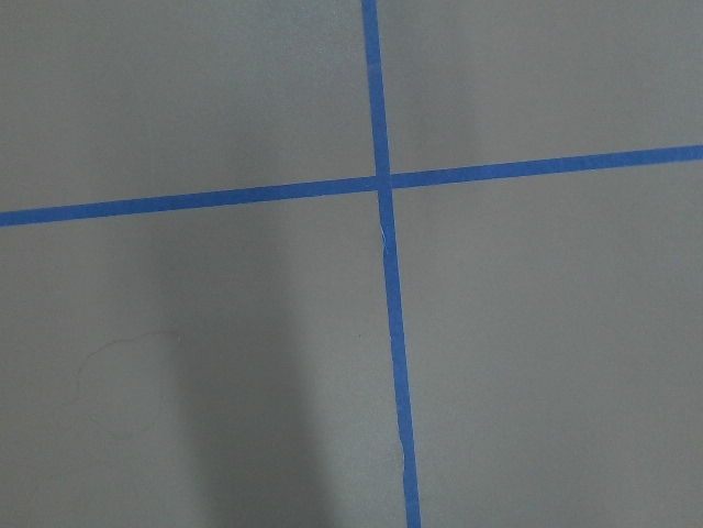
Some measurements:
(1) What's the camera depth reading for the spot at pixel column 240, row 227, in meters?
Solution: 0.352 m.
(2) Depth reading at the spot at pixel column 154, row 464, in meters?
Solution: 0.359 m.
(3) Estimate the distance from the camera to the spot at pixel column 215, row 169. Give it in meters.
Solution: 0.351 m.
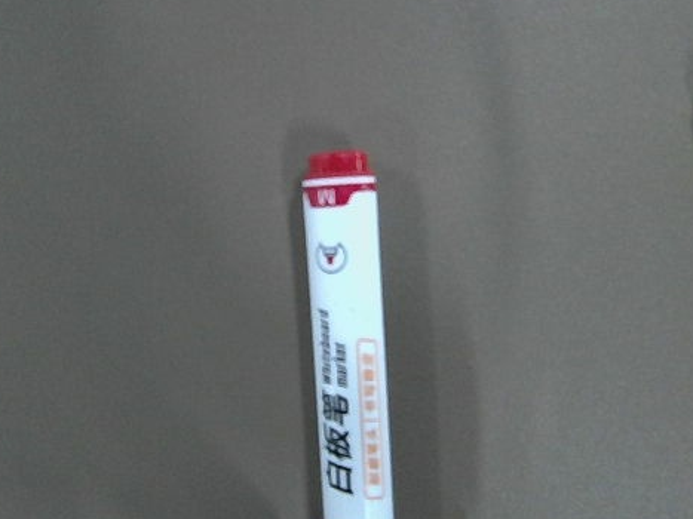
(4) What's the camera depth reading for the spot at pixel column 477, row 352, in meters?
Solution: 0.156 m.
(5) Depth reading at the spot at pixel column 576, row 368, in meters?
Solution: 0.157 m.
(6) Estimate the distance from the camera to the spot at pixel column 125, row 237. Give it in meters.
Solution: 0.153 m.
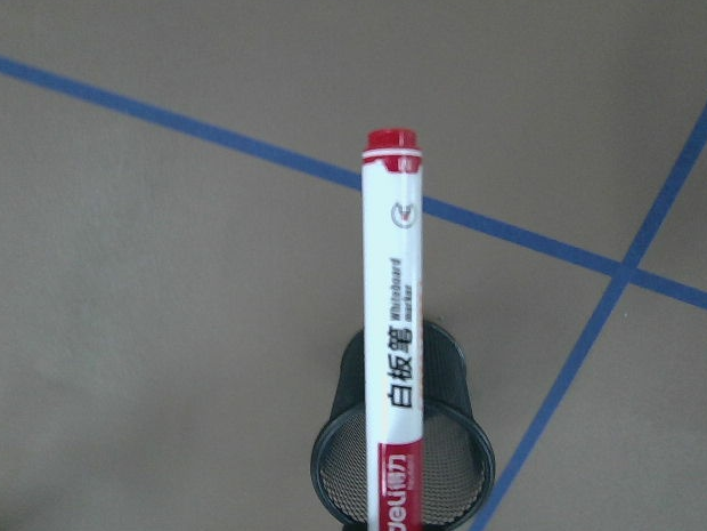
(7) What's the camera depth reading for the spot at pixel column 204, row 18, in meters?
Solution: 0.292 m.
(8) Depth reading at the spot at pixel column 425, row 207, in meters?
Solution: 0.314 m.
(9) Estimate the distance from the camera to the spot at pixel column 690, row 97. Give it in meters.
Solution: 0.282 m.
